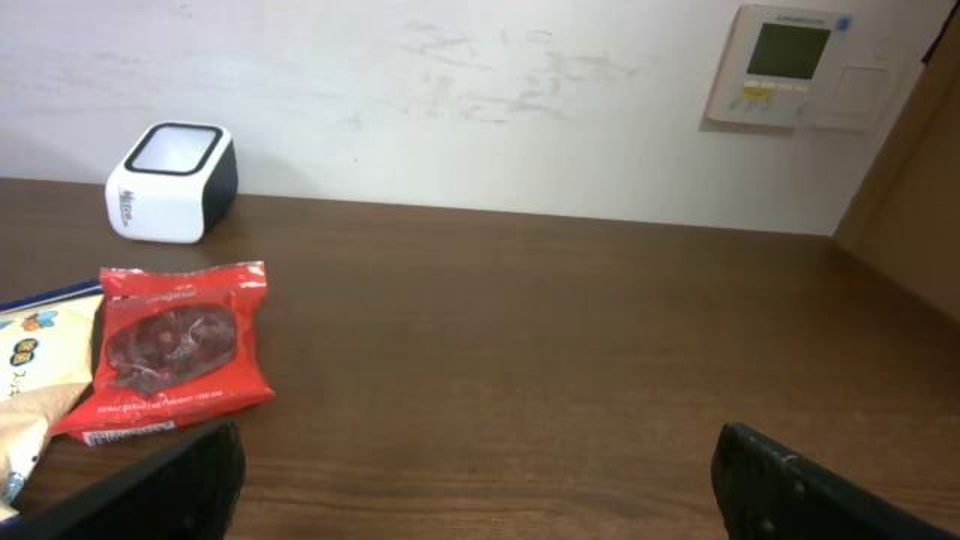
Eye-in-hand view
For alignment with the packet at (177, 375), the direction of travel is left.
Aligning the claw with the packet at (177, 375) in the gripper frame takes 18.1cm to the left and 10.9cm down.
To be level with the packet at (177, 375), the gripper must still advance 16.6cm.
